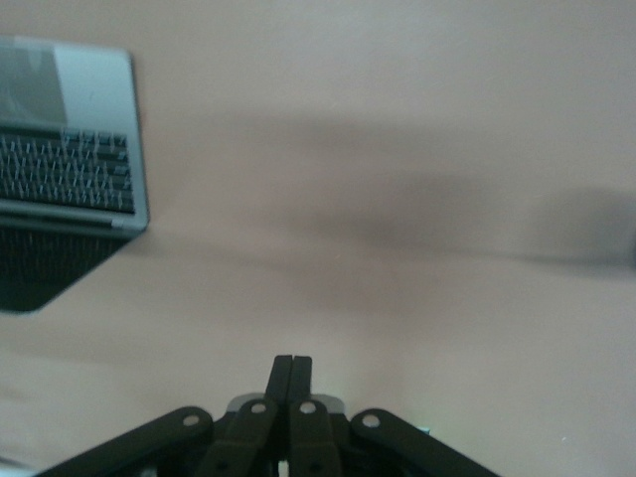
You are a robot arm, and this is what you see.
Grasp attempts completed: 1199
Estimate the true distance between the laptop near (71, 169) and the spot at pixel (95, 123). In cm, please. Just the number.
7.4
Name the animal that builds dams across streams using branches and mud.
The beaver builds dams across streams using branches and mud.
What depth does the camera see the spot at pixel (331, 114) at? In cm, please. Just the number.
43.8
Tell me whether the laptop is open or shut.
The laptop is open, with its keyboard showing.
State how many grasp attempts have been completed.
1199 grasp attempts have been completed.
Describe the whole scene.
A silver laptop with dark keys is partly in view on the left, resting on a plain, pale beige surface. A black gripper with visible screws reaches in from the bottom edge. Soft shadows fall across the mostly empty surface, and a small dark object is just visible at the right edge.
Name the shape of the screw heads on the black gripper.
Round
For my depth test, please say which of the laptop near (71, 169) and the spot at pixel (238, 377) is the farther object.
spot at pixel (238, 377)
